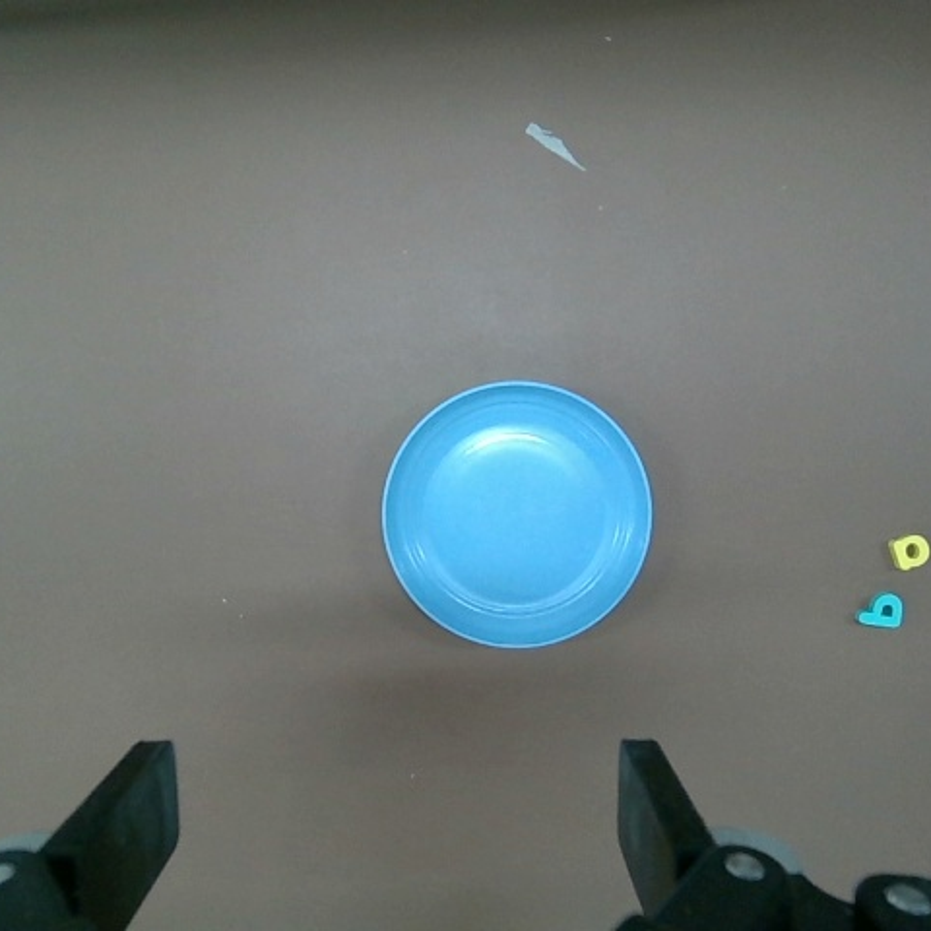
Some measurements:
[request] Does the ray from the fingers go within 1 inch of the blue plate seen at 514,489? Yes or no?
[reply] no
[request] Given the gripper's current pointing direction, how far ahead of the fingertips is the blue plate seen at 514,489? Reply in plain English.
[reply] To be level with the blue plate seen at 514,489, the gripper must still advance 16.1 inches.
